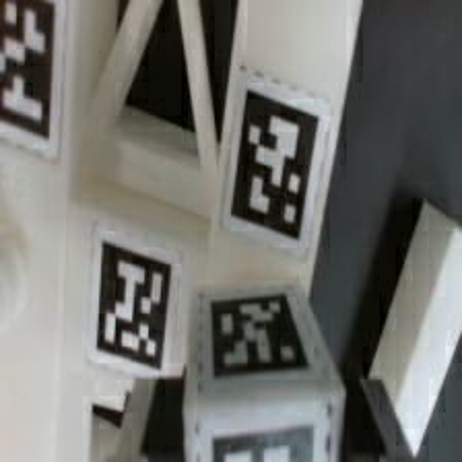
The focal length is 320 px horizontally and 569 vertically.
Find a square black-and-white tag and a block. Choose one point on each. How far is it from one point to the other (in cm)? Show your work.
Square black-and-white tag: at (135, 285), depth: about 9.5 cm
Block: at (421, 328), depth: about 17.7 cm
Offset in the image plane: about 13.2 cm
Depth offset = 17.7 - 9.5 = 8.2 cm
Distance = sqrt(offset in the image plane^2 + depth offset^2) = sqrt(13.2^2 + 8.2^2) = 15.5 cm
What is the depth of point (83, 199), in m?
0.09
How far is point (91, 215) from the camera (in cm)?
9.2
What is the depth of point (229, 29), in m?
0.18
